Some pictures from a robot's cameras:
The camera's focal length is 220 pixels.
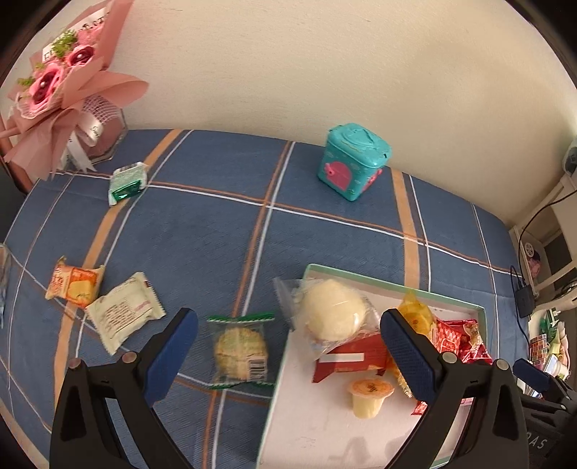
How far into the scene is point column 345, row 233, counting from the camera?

28.2 cm.

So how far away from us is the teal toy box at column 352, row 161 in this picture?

25.7 cm.

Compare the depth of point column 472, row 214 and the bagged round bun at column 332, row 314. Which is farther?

Point column 472, row 214.

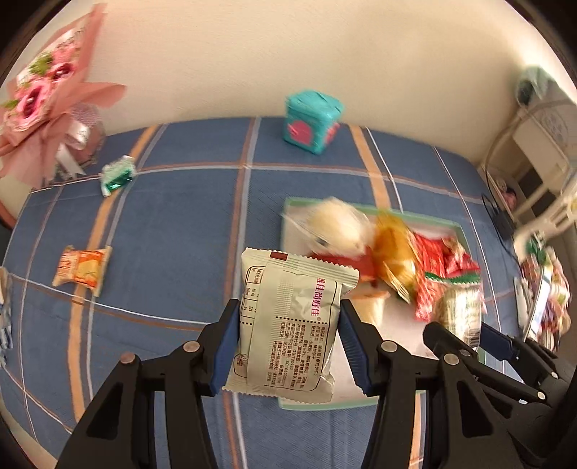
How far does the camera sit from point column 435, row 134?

42.8 cm.

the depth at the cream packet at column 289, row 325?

10.3 cm.

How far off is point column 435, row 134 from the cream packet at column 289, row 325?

60.4 cm.

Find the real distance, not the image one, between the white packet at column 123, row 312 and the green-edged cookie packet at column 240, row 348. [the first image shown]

13.2 cm.

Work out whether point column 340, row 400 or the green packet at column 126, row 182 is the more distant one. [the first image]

The green packet at column 126, row 182.

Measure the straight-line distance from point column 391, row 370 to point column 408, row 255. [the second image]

17.6 cm.

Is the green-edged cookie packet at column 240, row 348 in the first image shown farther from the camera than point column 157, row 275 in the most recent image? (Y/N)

N.

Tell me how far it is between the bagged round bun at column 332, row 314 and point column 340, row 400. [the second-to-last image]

11.3 cm.

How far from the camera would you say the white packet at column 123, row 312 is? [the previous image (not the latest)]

17.9 cm.

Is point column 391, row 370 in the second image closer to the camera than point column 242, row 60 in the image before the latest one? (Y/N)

Y.

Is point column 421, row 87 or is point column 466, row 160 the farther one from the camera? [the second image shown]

Point column 466, row 160.

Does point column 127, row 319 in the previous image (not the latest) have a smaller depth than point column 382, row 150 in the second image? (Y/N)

Y.

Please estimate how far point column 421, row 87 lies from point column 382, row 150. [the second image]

20.8 cm.

